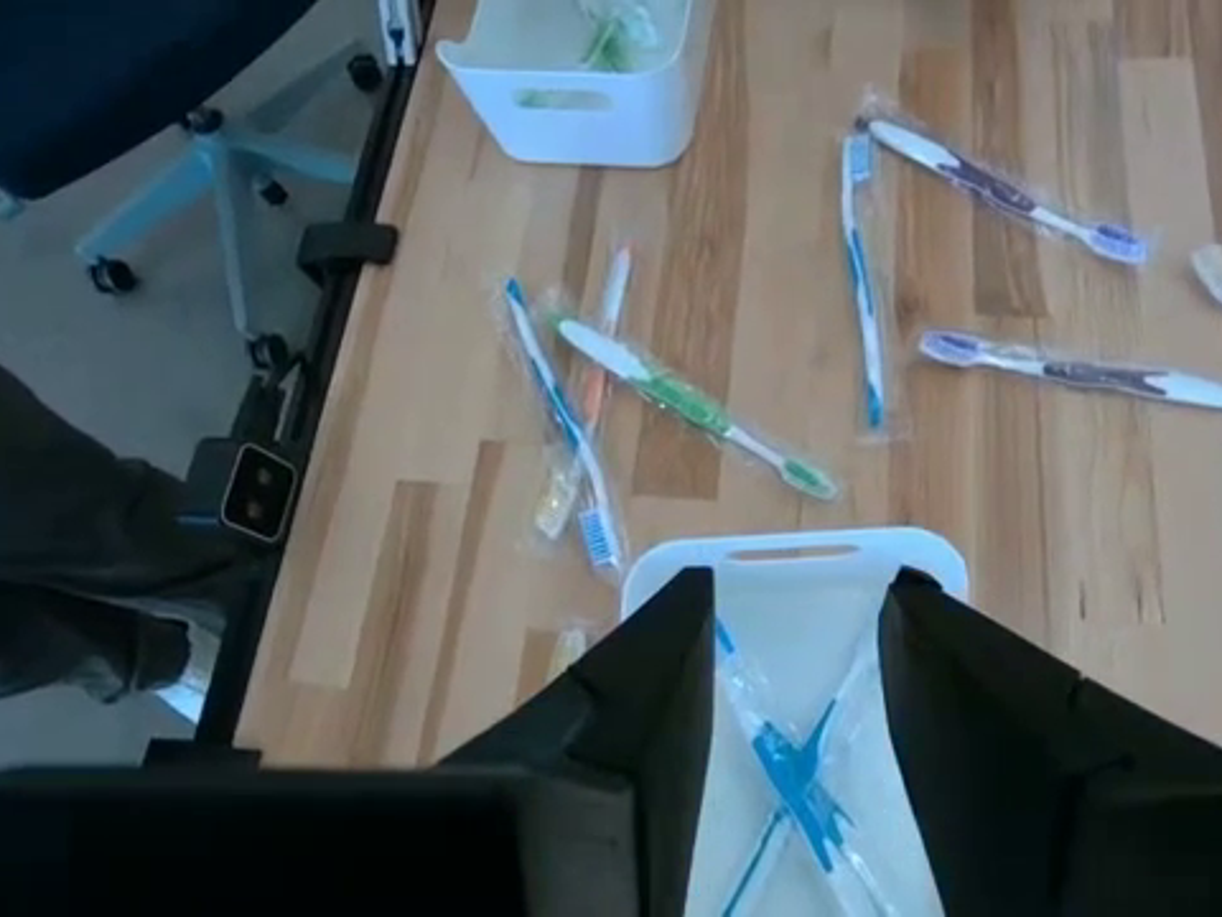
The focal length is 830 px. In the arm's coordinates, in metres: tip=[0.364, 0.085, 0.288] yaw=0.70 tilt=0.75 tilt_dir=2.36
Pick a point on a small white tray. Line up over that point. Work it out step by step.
Small white tray: pixel (803, 582)
Where the gripper would land: (801, 741)
Error right in the picture ≈ 0.003 m
Error up in the picture ≈ 0.071 m
Picture right, in the arm's axes = (cos(yaw), sin(yaw)) = (cos(0.70), sin(0.70)) = (0.765, 0.644)
Picture up, in the arm's axes = (-sin(yaw), cos(yaw)) = (-0.644, 0.765)
Move = error right × picture right + error up × picture up = 0.003 × (0.765, 0.644) + 0.071 × (-0.644, 0.765) = (-0.043, 0.056) m
Target = tip + move = (0.364, 0.085) + (-0.043, 0.056) = (0.321, 0.141) m
Distance to move = √((-0.043)² + 0.056²) = 0.071 m
Lined up to begin with (within 0.02 m)? 0.071 ≥ 0.02, so no
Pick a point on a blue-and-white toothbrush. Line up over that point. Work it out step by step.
Blue-and-white toothbrush: pixel (599, 523)
Where the gripper would land: (801, 741)
Error right in the picture ≈ -0.097 m
Error up in the picture ≈ 0.105 m
Picture right, in the arm's axes = (cos(yaw), sin(yaw)) = (cos(0.70), sin(0.70)) = (0.765, 0.644)
Picture up, in the arm's axes = (-sin(yaw), cos(yaw)) = (-0.644, 0.765)
Move = error right × picture right + error up × picture up = -0.097 × (0.765, 0.644) + 0.105 × (-0.644, 0.765) = (-0.142, 0.018) m
Target = tip + move = (0.364, 0.085) + (-0.142, 0.018) = (0.222, 0.103) m
Distance to move = √((-0.142)² + 0.018²) = 0.143 m
Lined up to begin with (within 0.02 m)? 0.143 ≥ 0.02, so no
